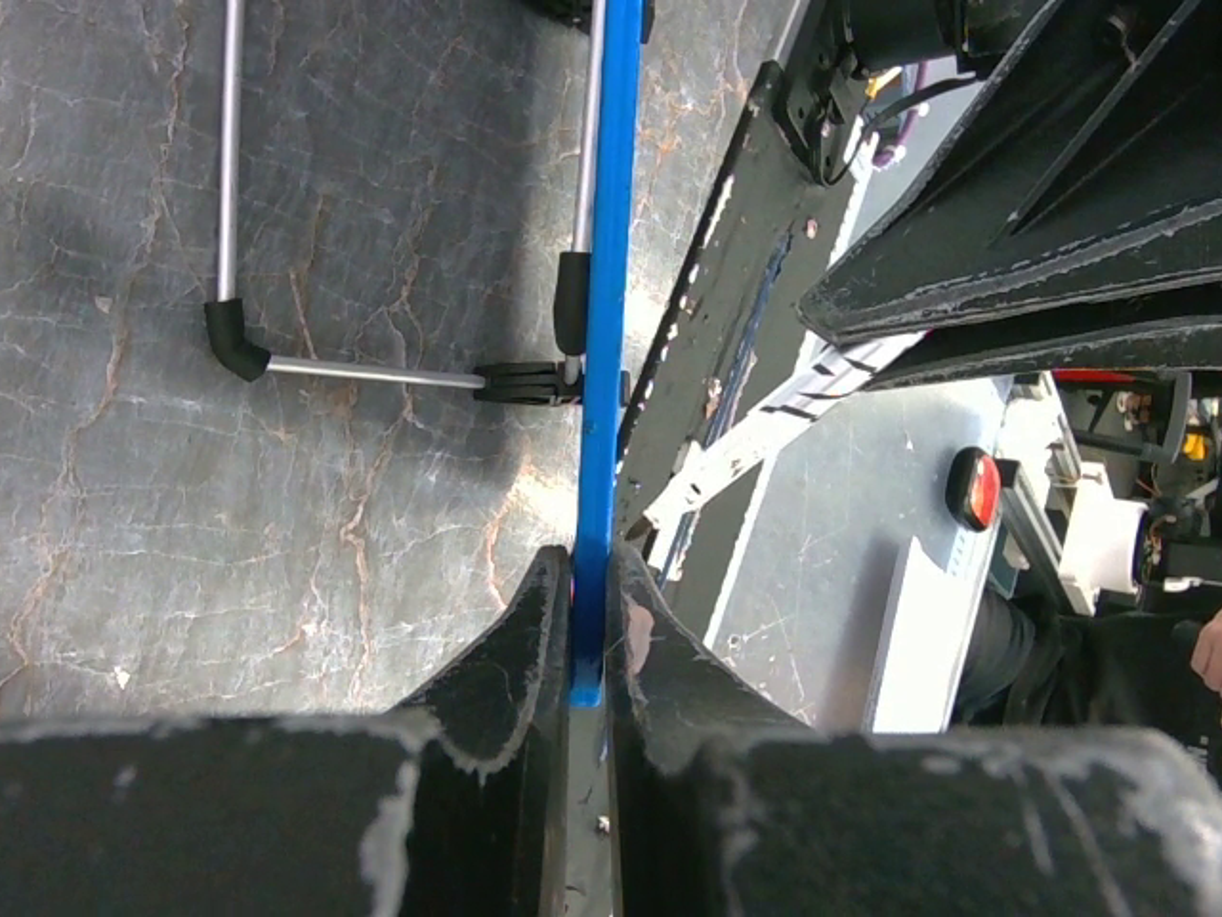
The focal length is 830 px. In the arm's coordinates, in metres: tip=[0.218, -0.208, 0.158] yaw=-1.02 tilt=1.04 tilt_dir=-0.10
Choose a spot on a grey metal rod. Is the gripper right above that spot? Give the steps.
Grey metal rod: pixel (285, 363)
Spot straight below the gripper: (235, 480)
Offset right in the picture ~ 0.017 m
Offset up in the picture ~ 0.035 m
Picture right, in the arm's axes = (cos(yaw), sin(yaw)) = (cos(-1.02), sin(-1.02)) = (0.523, -0.852)
Picture up, in the arm's axes = (-sin(yaw), cos(yaw)) = (0.852, 0.523)
Move = offset right * picture right + offset up * picture up = 0.017 * (0.523, -0.852) + 0.035 * (0.852, 0.523) = (0.039, 0.004) m
Goal = tip + move = (0.218, -0.208) + (0.039, 0.004) = (0.257, -0.204) m
Length of the move = sqrt(0.039**2 + 0.004**2) = 0.039 m
Lined up (within 0.02 m)? 0.039 >= 0.02, so no
